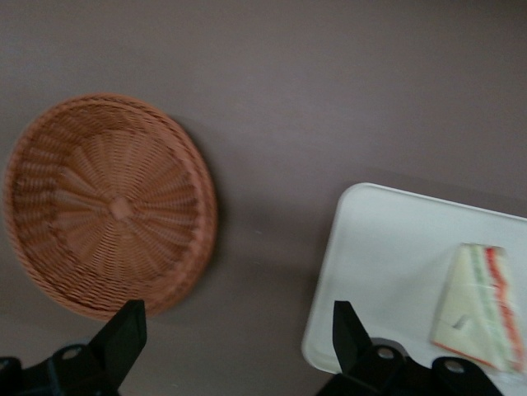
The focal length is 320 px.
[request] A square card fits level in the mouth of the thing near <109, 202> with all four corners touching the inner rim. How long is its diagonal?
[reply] About 27.5 centimeters.
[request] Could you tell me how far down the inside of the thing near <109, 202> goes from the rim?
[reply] About 4.7 centimeters.
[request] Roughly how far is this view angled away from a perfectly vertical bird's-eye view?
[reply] About 10 deg.
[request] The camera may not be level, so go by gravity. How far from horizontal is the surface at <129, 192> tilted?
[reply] About 1 deg.
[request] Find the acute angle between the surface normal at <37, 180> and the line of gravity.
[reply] About 55 deg.
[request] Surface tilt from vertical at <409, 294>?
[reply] About 89 deg.
